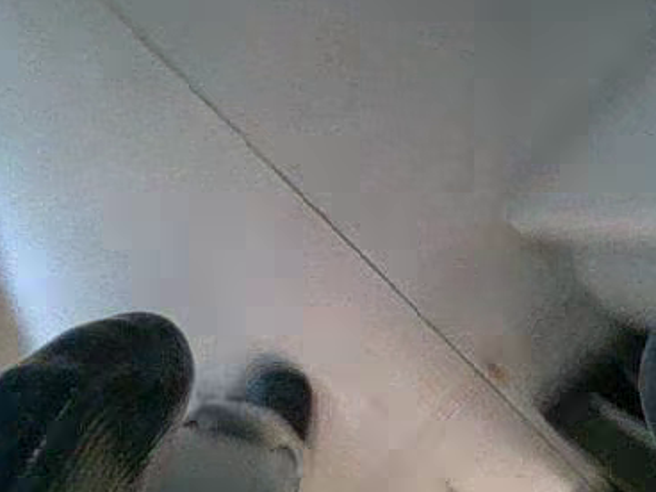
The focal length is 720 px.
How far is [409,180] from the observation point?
2.045 ft

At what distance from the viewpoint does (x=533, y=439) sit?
0.629 meters

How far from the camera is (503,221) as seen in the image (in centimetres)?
62.2

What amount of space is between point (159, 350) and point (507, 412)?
0.583 metres

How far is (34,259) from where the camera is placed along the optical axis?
62.5cm

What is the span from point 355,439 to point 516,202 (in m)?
0.251

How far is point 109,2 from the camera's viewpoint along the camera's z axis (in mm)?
618

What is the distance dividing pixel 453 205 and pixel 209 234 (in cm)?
21.3

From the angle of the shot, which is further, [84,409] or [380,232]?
[380,232]

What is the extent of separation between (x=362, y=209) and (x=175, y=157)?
6.52 inches

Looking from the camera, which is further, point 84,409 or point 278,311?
point 278,311

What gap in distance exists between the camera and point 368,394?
630 millimetres

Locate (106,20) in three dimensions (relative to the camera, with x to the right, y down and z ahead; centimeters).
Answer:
(-18.5, -18.9, 61.8)

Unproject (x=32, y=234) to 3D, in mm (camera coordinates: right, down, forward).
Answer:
(-251, -9, 625)

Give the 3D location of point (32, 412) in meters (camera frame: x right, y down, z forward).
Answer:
(-0.028, 0.016, 0.068)

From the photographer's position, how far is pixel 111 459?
77 millimetres

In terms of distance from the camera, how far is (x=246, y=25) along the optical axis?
61.7cm

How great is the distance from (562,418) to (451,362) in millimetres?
124

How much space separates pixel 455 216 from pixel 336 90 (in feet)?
0.491

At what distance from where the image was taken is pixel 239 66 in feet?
2.029
